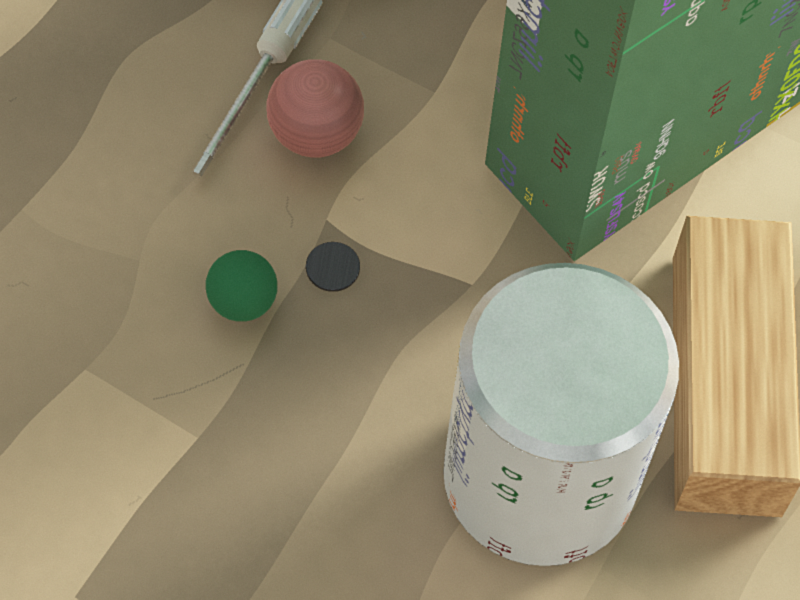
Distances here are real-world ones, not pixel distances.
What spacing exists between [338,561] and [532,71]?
0.196m

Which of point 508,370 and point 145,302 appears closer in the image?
point 508,370

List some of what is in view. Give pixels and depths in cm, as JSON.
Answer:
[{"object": "can", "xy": [556, 411], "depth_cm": 66.0}, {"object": "ball", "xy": [315, 108], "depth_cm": 79.6}]

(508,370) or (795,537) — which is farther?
(795,537)

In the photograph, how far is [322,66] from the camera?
0.804 m

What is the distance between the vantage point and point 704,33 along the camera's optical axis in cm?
71.2

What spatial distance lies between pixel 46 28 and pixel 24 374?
162mm

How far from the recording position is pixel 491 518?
72.2 cm

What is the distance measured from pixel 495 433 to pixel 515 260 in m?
0.161

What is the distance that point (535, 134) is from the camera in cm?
77.1

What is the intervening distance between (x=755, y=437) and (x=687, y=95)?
13.0cm

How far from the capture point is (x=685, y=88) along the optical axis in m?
0.742

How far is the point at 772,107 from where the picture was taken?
827 millimetres

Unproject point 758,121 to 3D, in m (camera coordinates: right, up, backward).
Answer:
(0.148, 0.074, -0.829)

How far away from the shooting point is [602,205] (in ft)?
2.560

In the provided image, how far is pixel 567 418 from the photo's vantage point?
659 mm

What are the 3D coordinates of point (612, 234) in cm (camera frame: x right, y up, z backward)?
(8.6, 2.7, -81.5)

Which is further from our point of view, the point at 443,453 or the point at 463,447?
the point at 443,453
